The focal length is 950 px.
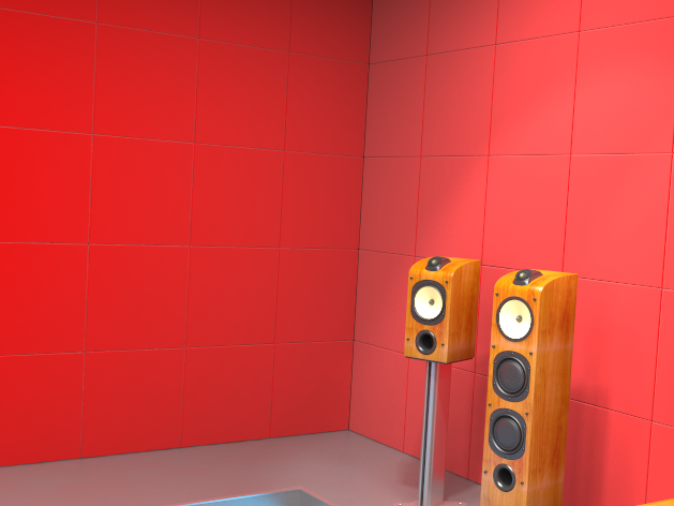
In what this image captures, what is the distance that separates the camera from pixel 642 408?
358 cm

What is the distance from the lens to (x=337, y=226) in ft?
16.7

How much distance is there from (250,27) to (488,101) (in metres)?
1.26

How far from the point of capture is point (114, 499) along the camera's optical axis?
3.87 m

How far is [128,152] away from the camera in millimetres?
4433

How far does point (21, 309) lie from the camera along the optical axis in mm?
4221

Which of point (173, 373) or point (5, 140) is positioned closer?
point (5, 140)

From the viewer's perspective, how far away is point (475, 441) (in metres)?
4.37

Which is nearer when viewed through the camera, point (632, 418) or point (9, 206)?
point (632, 418)

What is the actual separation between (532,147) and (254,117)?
4.75 ft

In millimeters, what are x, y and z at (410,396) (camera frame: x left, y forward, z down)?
(-373, 4776, 721)

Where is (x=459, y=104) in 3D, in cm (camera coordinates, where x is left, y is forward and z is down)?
(-58, 450, -70)

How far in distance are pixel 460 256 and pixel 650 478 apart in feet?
4.54

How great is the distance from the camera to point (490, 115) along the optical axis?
4318 mm

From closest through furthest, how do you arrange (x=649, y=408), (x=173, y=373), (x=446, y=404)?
1. (x=649, y=408)
2. (x=446, y=404)
3. (x=173, y=373)

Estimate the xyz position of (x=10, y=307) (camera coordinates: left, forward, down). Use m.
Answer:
(1.44, 4.19, 0.24)

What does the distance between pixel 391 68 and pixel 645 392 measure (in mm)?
2218

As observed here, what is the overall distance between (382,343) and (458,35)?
1.61m

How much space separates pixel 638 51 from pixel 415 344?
143 cm

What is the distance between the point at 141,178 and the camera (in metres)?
4.48

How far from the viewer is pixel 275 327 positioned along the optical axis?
16.2 ft

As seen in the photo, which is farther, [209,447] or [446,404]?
[209,447]

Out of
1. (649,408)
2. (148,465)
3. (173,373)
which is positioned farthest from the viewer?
(173,373)
